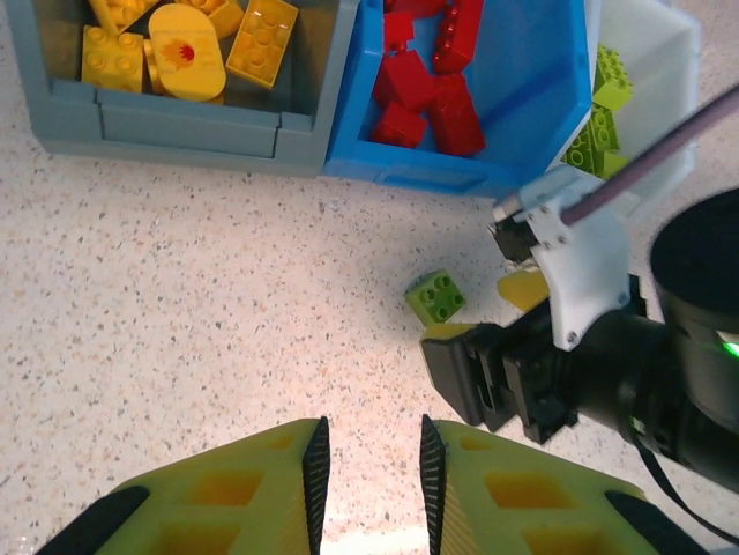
How wide must the gripper open to fit around the small square light green lego at 434,300 in cm?
Approximately 3.7 cm
Estimate the distance from the camera to the blue bin at 527,75. Report lengths in cm.
Approximately 32.1 cm
What's the range from the camera to the small square light green lego at 434,300 in cm?
Approximately 32.3 cm
